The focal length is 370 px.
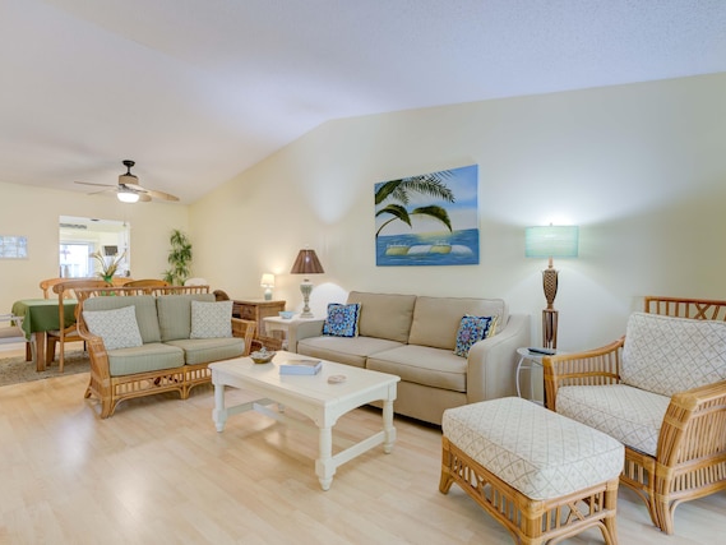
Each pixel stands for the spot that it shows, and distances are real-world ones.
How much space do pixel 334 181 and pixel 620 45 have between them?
3021mm

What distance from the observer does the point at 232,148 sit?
5025 mm

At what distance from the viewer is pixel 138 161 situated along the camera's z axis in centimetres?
499

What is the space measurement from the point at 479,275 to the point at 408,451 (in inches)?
65.5

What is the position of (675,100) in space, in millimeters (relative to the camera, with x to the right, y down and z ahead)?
(2125, -1168, 2396)

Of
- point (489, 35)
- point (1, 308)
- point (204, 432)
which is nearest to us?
point (489, 35)

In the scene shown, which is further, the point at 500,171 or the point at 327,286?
the point at 327,286

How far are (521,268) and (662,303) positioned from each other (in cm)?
99

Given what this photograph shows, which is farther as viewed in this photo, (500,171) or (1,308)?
(1,308)

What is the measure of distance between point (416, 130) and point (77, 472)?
3700 mm

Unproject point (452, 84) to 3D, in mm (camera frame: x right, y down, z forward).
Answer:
(728, -1515, 2943)

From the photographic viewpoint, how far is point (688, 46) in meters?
2.03

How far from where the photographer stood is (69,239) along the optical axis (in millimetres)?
7929

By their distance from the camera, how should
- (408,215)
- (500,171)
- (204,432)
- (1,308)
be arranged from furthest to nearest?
1. (1,308)
2. (408,215)
3. (500,171)
4. (204,432)

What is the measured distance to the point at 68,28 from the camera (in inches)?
107

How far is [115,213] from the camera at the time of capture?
20.9 ft

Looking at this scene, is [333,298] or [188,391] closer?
[188,391]

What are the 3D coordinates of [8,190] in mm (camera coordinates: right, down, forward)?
(-4941, -1141, 5399)

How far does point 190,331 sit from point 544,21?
385 cm

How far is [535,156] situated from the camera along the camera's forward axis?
2.99m

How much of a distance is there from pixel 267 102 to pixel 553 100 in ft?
8.89

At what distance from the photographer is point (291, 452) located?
93.7 inches

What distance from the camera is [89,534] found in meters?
1.67
